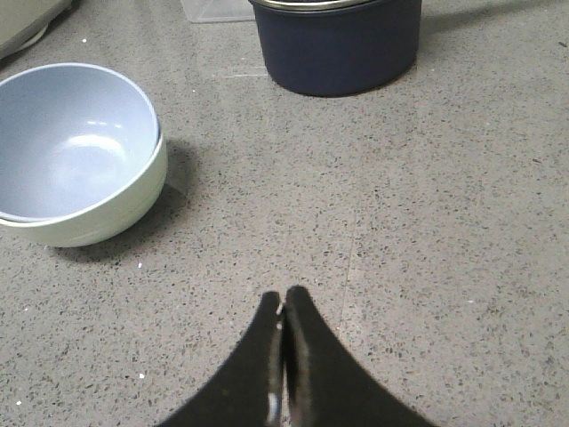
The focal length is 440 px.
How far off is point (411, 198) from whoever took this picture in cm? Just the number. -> 31.7
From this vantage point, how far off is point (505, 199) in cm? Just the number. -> 30.3
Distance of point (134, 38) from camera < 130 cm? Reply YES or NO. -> YES
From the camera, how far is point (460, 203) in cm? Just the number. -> 30.7
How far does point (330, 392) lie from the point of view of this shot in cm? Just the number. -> 6.8
